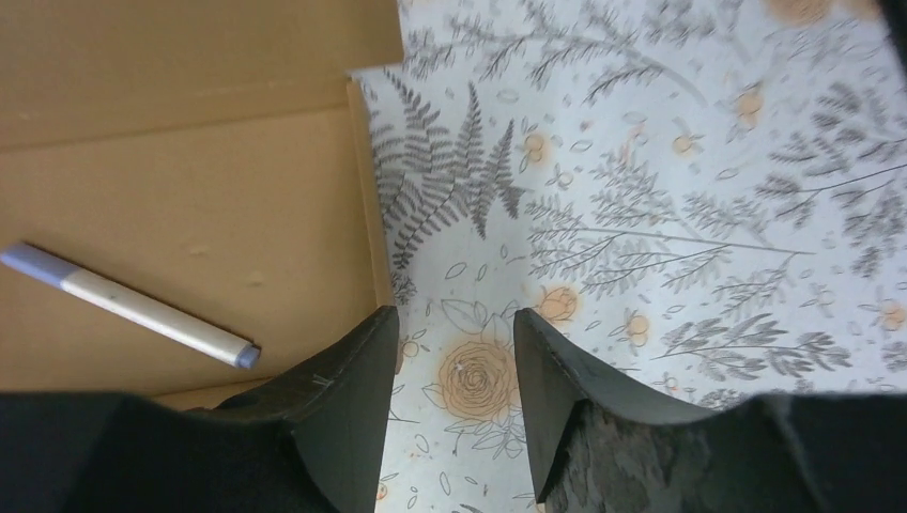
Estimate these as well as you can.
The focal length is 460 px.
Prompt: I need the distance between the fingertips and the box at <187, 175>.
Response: roughly 16.2 centimeters

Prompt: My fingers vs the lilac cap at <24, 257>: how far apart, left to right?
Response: 20.0 centimeters left

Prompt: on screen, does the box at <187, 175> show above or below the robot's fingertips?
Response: above

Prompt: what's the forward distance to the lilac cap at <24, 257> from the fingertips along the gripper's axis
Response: roughly 5.5 centimeters

